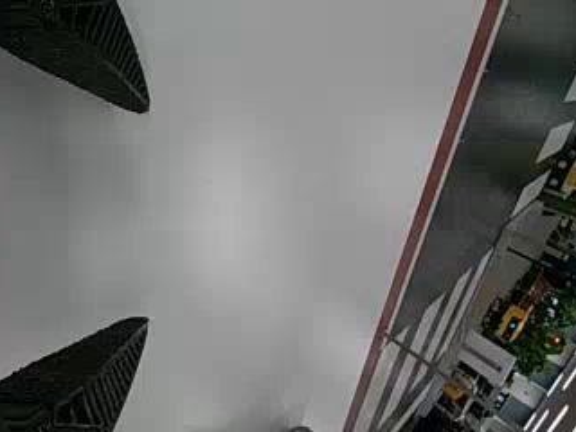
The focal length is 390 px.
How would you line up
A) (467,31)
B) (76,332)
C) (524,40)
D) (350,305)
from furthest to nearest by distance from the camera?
(524,40), (350,305), (467,31), (76,332)

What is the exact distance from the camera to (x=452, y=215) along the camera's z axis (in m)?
3.518

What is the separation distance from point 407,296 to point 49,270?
3.648 m

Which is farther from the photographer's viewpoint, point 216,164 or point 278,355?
point 278,355

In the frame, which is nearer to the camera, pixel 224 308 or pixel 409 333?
pixel 224 308

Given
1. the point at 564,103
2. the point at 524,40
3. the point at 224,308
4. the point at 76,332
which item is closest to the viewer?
the point at 76,332

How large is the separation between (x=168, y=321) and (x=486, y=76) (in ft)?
9.985

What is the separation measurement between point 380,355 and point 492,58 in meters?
2.726

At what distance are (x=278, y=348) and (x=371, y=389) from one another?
4.071 meters

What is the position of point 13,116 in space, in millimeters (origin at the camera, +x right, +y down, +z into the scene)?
(-106, -39, 155)

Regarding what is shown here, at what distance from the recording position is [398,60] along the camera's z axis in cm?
33.0

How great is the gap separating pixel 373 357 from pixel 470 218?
5.932ft

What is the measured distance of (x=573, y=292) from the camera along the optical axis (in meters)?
9.852

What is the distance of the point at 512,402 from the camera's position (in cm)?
965.8

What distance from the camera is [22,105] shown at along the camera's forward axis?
155 millimetres

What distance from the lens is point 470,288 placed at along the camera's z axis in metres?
5.747

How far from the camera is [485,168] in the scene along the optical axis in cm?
365.9

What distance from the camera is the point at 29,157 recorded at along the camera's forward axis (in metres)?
0.165

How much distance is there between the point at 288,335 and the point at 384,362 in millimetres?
3928

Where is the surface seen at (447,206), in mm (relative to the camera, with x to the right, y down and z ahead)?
(1370, -85, 3282)

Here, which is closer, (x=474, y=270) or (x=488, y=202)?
(x=488, y=202)

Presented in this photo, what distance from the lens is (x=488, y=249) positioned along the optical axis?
18.148ft

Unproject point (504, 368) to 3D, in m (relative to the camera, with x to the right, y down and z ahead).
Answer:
(3.782, 2.655, 6.582)
